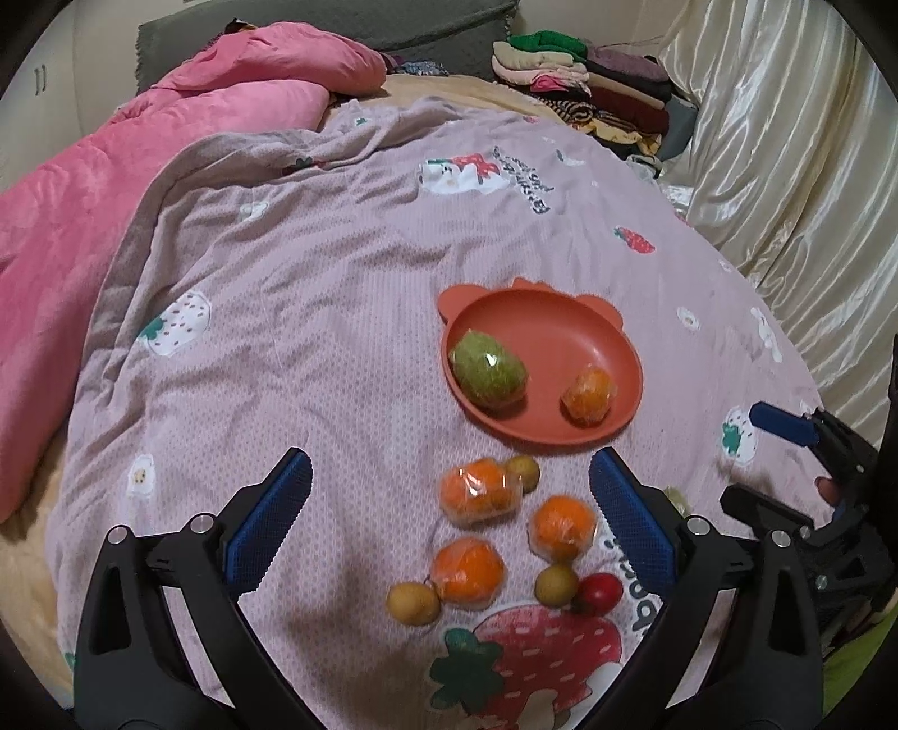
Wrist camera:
The 3D distance between the small yellow-green fruit at pixel <413, 604> and the lilac blanket at pixel <266, 313> comes to 8.6 in.
In terms of distance to the camera, between the lilac blanket at pixel <266, 313> and the small yellow-green fruit at pixel <413, 604> the larger belongs to the lilac blanket.
The width across the green fruit at pixel <491, 373> works out to 2.1 in.
